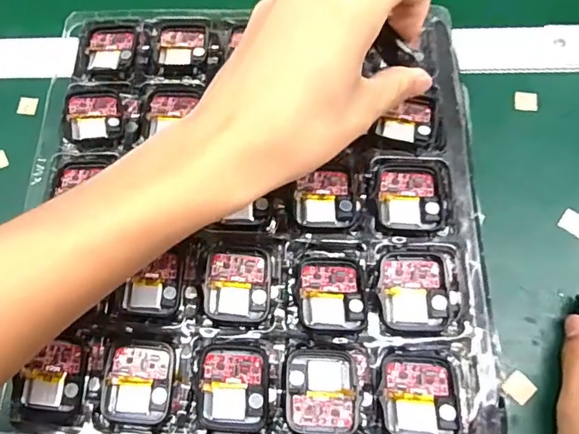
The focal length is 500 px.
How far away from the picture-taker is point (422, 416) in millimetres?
258

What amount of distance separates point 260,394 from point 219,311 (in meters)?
0.049

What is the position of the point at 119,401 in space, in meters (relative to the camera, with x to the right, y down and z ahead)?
(-0.091, 0.099, 0.255)

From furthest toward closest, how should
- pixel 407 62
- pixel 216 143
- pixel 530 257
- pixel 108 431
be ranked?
pixel 530 257 > pixel 407 62 > pixel 108 431 > pixel 216 143

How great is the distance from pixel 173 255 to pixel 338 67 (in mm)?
138

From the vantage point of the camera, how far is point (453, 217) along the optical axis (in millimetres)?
309

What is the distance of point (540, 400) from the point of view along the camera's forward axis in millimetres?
333

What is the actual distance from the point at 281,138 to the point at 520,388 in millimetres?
235

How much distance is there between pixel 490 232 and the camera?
38.8 centimetres

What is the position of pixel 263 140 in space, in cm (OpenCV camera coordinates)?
(-1.2, -3.4, 22.1)

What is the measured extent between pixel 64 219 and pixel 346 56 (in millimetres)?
143

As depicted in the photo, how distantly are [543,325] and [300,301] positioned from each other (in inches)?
7.08

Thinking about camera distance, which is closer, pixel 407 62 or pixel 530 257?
pixel 407 62

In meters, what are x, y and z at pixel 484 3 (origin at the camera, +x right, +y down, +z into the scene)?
(0.182, -0.204, 0.508)

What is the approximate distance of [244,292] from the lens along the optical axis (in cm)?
28.1

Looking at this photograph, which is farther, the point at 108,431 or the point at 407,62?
the point at 407,62

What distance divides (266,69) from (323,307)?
0.424 ft

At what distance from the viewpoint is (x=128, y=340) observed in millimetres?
269

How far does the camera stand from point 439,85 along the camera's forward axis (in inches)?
13.22

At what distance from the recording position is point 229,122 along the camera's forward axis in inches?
8.56

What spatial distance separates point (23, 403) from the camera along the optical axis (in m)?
0.248

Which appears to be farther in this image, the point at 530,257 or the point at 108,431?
the point at 530,257

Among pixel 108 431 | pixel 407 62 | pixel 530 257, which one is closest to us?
pixel 108 431
